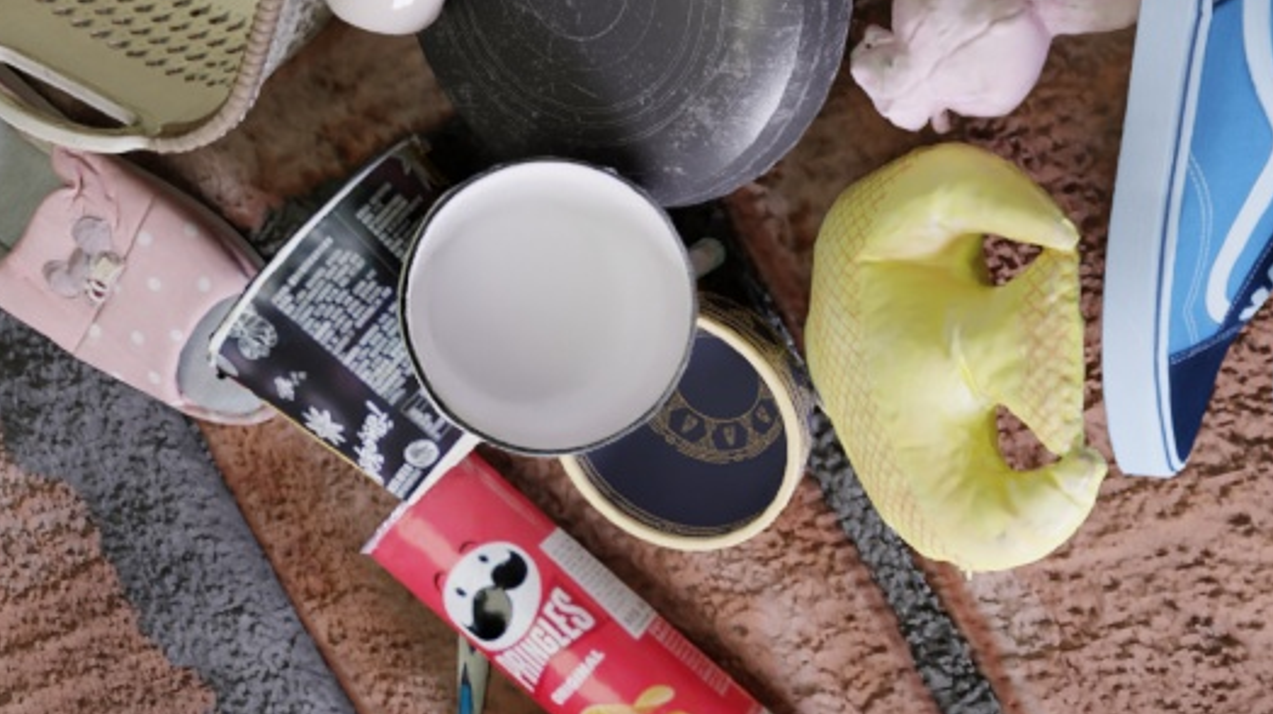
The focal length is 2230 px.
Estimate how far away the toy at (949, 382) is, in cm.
87.6
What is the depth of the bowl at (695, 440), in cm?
95.0
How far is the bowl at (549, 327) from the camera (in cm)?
87.2
